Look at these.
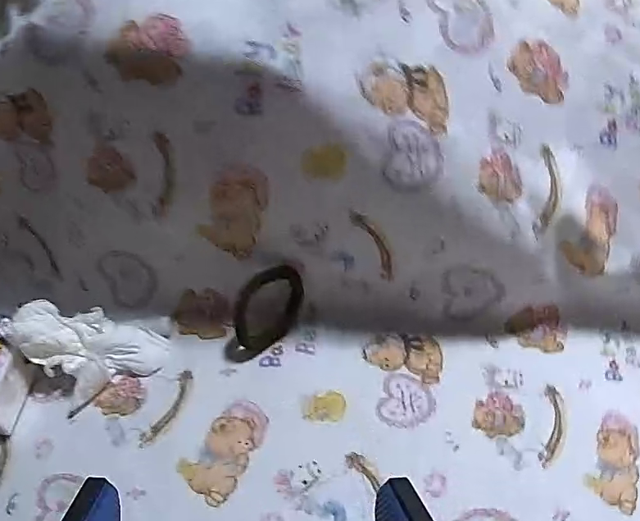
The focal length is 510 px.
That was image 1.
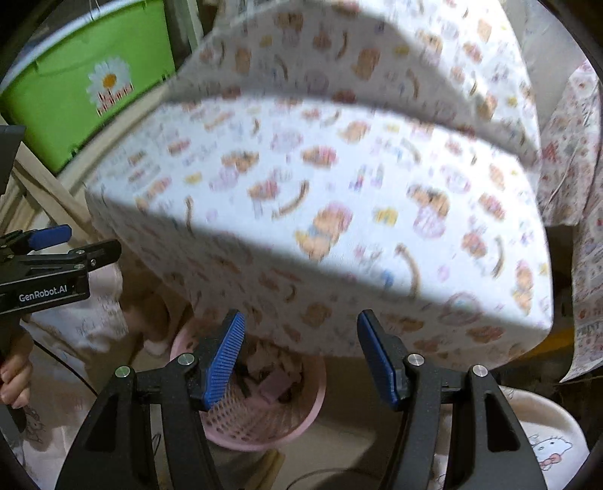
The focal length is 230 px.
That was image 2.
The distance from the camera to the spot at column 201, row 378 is 2.5 inches.
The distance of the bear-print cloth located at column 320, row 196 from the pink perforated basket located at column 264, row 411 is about 18.6 inches.
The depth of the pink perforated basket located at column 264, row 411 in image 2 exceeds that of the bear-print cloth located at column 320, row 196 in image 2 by 10.0 inches.
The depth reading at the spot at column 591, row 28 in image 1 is 7.9 inches.
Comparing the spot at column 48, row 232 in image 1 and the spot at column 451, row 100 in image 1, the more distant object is the spot at column 48, row 232 in image 1.
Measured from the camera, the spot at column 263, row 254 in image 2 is 6.0 inches away.
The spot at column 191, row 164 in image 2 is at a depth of 7.9 inches.
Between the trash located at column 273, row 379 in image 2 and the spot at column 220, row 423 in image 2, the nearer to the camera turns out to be the spot at column 220, row 423 in image 2.
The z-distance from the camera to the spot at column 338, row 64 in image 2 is 8.1 inches.
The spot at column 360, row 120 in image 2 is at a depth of 8.7 inches.
